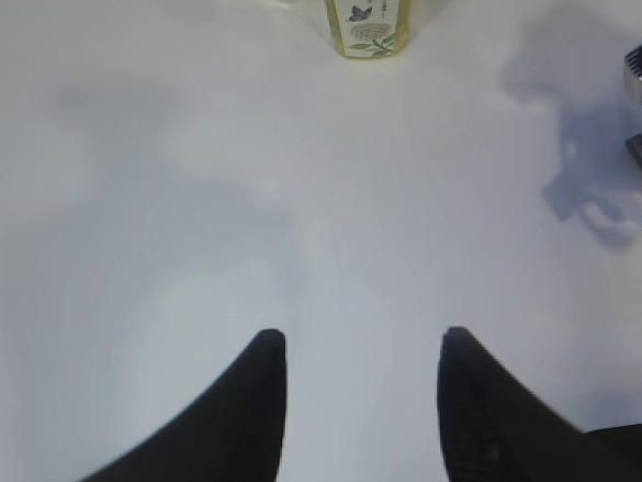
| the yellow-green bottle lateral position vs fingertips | 0.6 cm to the right |
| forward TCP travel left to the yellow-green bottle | 27.9 cm |
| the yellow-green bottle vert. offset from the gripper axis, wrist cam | 7.7 cm up |
